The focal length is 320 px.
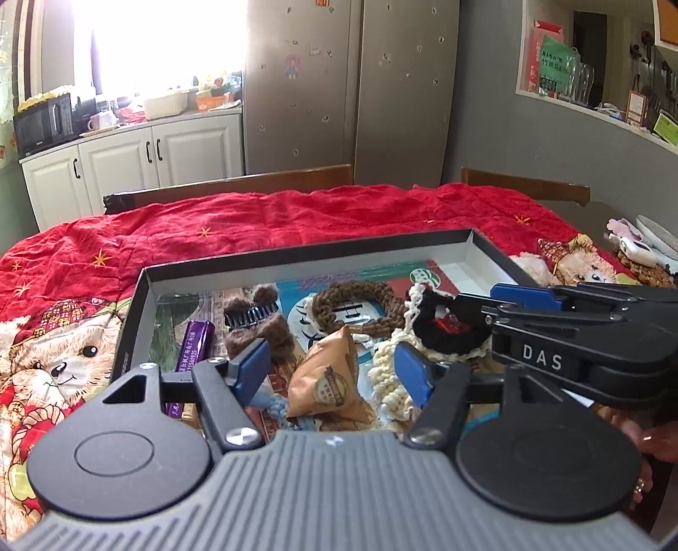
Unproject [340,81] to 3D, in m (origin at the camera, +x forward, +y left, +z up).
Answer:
(1.082, -0.017, 0.737)

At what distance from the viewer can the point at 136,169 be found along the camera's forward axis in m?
1.322

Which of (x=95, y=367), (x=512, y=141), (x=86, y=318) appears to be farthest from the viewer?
(x=512, y=141)

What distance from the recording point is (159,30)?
4.167ft

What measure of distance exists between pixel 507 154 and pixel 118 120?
1.900 metres

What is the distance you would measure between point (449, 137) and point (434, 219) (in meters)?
1.222

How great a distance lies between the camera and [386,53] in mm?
1053

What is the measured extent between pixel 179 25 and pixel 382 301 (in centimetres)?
207.0

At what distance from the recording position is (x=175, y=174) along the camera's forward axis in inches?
55.56

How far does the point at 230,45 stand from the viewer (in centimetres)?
145.7

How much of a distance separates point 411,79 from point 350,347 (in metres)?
1.329

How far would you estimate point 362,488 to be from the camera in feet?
0.149

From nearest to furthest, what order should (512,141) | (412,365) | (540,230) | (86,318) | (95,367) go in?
1. (412,365)
2. (95,367)
3. (86,318)
4. (540,230)
5. (512,141)

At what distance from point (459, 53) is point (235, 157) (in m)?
1.228

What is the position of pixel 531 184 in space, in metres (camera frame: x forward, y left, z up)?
(0.675, -0.500, 0.217)

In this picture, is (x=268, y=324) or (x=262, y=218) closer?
(x=268, y=324)

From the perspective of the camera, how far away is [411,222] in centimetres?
40.1

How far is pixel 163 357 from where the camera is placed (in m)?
0.195

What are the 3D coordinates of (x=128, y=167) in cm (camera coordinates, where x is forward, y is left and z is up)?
(129.9, 105.9, 52.1)

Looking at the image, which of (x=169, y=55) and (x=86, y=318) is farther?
(x=169, y=55)

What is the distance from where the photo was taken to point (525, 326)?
12.4 centimetres

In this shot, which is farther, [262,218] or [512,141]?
[512,141]

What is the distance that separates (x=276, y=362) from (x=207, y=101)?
5.409 feet
